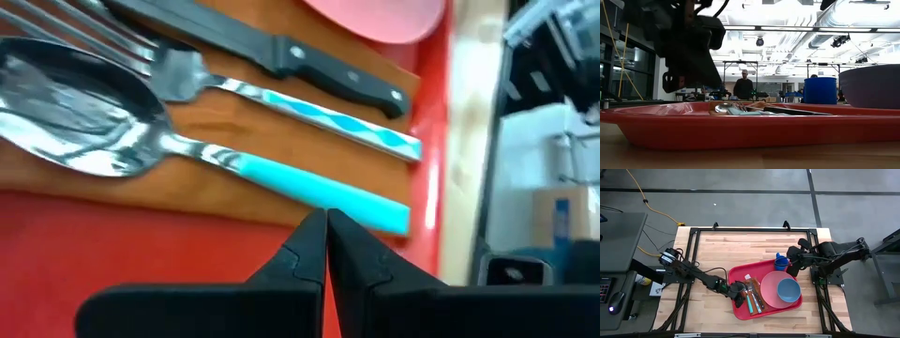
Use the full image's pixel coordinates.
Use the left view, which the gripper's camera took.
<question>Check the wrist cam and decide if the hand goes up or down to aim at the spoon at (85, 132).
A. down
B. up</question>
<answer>B. up</answer>
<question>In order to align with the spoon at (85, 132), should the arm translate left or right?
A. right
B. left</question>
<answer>B. left</answer>
